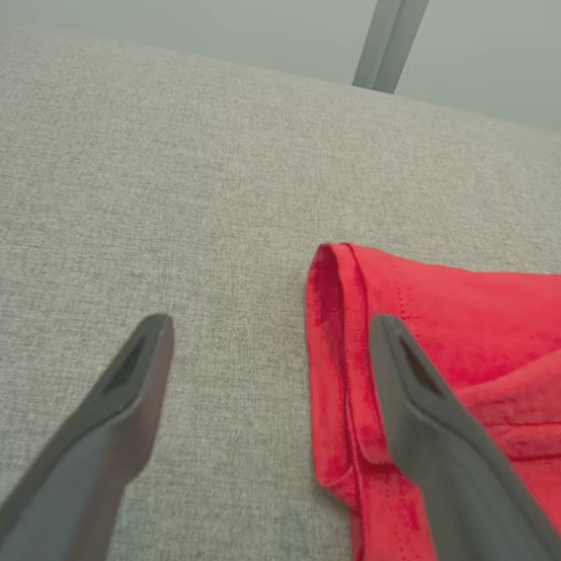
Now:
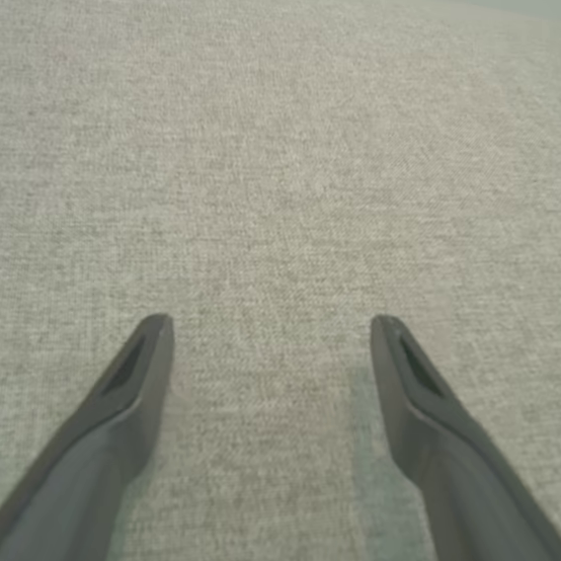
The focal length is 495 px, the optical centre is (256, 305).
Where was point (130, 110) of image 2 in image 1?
[251, 172]
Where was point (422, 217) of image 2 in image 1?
[423, 255]
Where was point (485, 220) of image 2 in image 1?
[464, 262]
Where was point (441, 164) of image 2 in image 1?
[442, 227]
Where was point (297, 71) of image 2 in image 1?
[357, 159]
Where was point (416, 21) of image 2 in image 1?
[447, 131]
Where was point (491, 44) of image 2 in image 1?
[501, 152]
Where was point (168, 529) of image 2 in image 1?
[265, 375]
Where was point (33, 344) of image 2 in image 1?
[201, 285]
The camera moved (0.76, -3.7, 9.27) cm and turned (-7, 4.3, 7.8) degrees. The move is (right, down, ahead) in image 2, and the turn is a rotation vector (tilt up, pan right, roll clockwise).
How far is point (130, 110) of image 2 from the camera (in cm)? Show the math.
Match in image 1: (251, 172)
Lens distortion: small
Without the rotation = (251, 172) rotated by (7, -4.3, -7.8) degrees = (190, 109)
Disparity in x = 190 - 130 = 60 px
Pixels from centre = 190 - 256 = -66 px
Depth = (focal length × move right - pixels from centre × move ahead) / disparity = (495 × 0.76 - (-66) × 9.27) / 60 = (376.2 - (-611.82)) / 60 = 988.02 / 60 = 16.5 cm
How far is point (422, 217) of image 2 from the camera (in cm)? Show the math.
Match in image 1: (423, 255)
Lens distortion: small
Without the rotation = (423, 255) rotated by (7, -4.3, -7.8) degrees = (374, 175)
Disparity in x = 374 - 422 = -48 px
Pixels from centre = 374 - 256 = 118 px
Depth = (focal length × move right - pixels from centre × move ahead) / disparity = (495 × 0.76 - 118 × 9.27) / (-48) = (376.2 - 1093.86) / (-48) = -717.66 / (-48) = 15.0 cm
